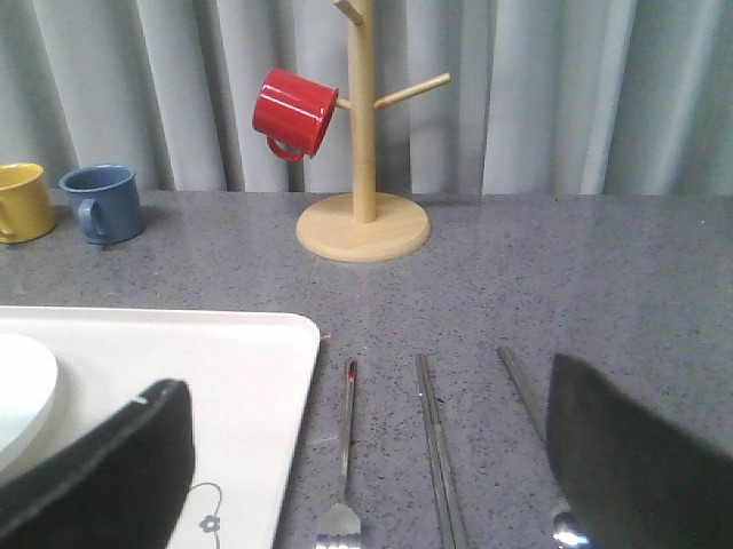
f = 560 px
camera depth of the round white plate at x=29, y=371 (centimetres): 42.6
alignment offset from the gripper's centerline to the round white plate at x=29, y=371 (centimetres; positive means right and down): (-25.5, 15.6)
